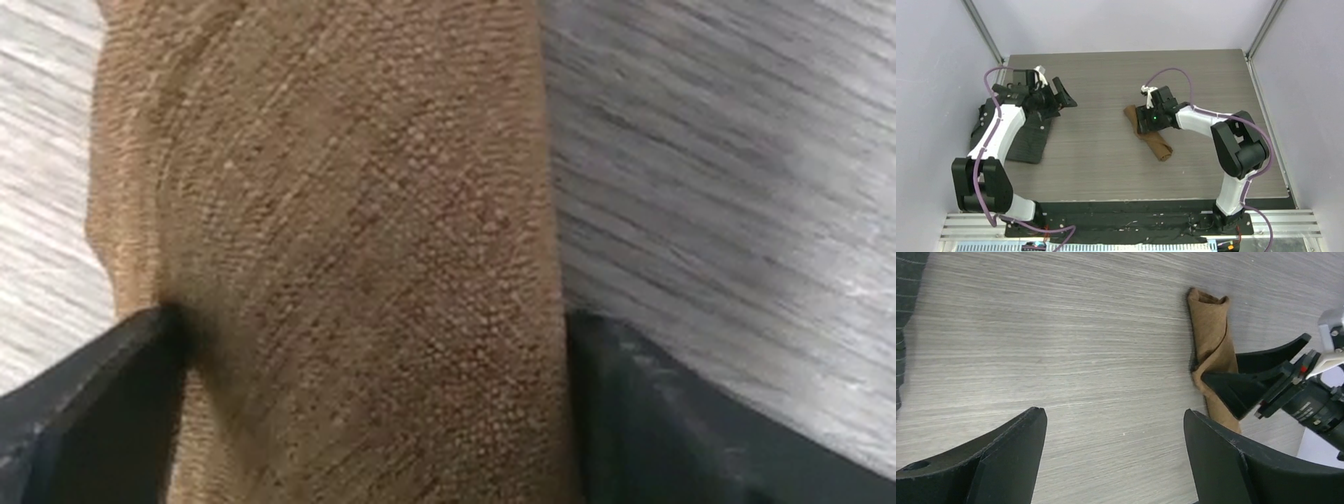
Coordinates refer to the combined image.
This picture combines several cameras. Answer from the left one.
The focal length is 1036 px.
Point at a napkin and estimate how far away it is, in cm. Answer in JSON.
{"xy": [314, 64], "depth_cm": 11.2}
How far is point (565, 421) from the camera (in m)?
0.13
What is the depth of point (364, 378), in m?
0.12
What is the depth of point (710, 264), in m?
0.14
